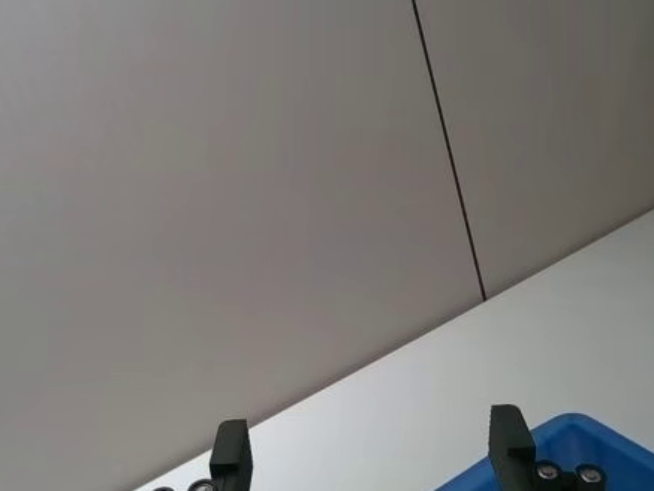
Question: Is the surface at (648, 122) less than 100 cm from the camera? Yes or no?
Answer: Yes.

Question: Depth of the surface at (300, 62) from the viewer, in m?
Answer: About 0.517 m.

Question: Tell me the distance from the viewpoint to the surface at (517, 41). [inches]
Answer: About 24.1 in.

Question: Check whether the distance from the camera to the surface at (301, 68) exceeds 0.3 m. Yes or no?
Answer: Yes.

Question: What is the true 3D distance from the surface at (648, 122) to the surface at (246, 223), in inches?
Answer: About 20.8 in.

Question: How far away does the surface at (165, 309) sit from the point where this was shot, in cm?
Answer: About 49.8 cm.

